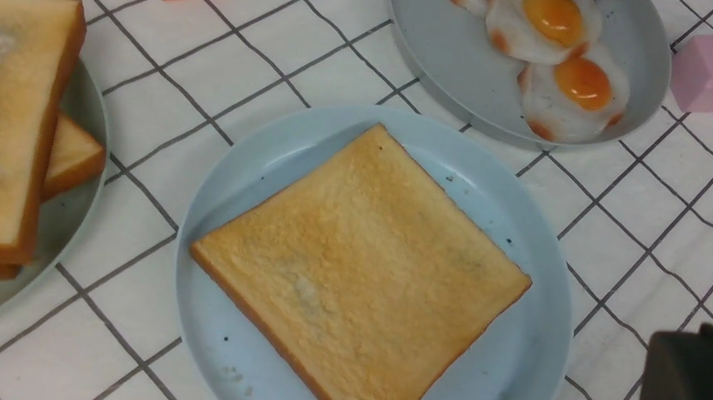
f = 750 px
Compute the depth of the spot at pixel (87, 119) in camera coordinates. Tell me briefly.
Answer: In this image, the depth of the spot at pixel (87, 119) is roughly 0.342 m.
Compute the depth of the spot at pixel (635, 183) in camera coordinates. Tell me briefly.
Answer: In this image, the depth of the spot at pixel (635, 183) is roughly 0.432 m.
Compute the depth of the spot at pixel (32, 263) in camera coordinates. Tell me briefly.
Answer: In this image, the depth of the spot at pixel (32, 263) is roughly 0.316 m.
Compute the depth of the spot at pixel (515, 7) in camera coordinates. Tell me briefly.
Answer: In this image, the depth of the spot at pixel (515, 7) is roughly 0.453 m.
